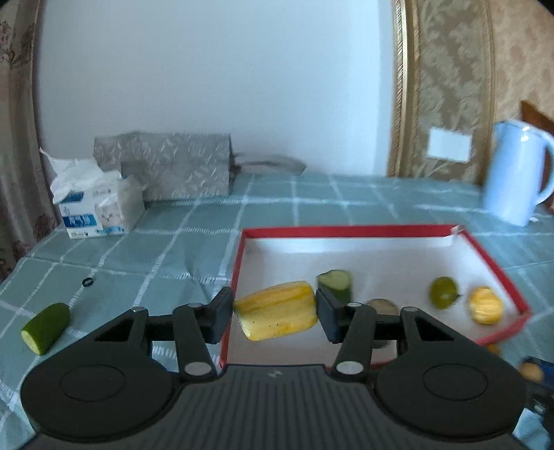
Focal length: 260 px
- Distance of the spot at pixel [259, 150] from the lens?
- 29.1 inches.
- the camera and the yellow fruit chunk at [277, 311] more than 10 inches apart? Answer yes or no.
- No.
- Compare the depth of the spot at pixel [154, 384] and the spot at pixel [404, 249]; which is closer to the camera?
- The spot at pixel [154, 384].
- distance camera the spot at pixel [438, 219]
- 16.4 inches.
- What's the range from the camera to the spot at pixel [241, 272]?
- 11.3 inches.
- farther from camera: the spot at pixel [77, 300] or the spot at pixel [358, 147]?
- The spot at pixel [358, 147].
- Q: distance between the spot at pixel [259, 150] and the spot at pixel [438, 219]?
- 20.6 inches.
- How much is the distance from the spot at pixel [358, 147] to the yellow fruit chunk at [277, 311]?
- 28.3 inches.
